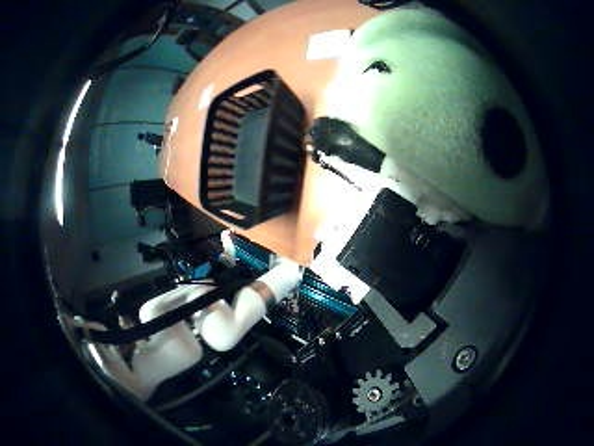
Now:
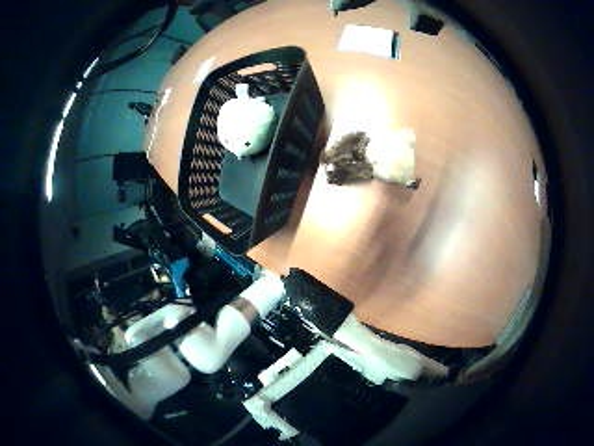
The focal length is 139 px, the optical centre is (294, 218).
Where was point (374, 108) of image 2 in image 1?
[342, 99]
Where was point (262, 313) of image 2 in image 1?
[278, 296]
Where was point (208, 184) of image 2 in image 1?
[224, 189]
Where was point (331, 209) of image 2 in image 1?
[323, 186]
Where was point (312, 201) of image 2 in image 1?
[308, 183]
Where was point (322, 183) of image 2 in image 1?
[312, 167]
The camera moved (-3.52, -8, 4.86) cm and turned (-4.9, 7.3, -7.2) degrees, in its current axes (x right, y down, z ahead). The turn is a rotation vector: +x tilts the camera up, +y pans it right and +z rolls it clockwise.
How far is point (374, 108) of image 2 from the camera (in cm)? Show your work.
Match in image 1: (342, 99)
Lens distortion: too large to triangulate
Depth by eye ≈ 20.1 cm
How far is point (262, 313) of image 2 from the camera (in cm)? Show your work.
Match in image 1: (278, 296)
Lens distortion: too large to triangulate
Depth by eye ≈ 32.2 cm
